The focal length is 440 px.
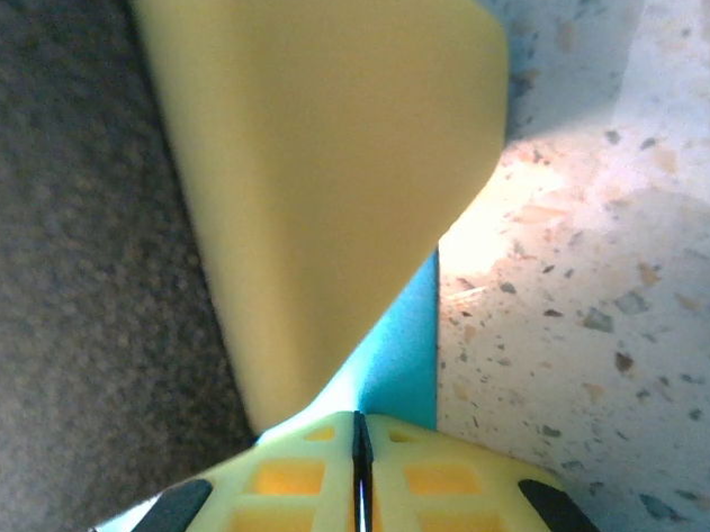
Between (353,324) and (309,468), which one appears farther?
(309,468)

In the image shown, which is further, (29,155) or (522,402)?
(522,402)

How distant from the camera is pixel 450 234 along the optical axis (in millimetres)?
62

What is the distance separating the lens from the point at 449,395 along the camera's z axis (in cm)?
7.3

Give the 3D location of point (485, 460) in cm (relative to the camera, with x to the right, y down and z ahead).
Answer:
(2.0, 3.0, 6.7)

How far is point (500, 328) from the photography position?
6.2 centimetres

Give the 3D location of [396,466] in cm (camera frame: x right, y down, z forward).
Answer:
(0.6, 3.0, 6.6)

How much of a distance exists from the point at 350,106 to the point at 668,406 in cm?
5.0

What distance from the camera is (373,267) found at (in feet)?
0.113

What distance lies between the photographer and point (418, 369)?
0.077 metres

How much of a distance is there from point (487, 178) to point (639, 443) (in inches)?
1.52

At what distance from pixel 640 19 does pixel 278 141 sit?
0.038 m

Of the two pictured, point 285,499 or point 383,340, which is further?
point 383,340

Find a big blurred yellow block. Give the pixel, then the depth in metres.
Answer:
[334, 199], 0.029 metres

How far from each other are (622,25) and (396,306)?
0.049m

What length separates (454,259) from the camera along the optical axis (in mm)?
63

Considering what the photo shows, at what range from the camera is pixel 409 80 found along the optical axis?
32mm

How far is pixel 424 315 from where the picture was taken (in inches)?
2.81
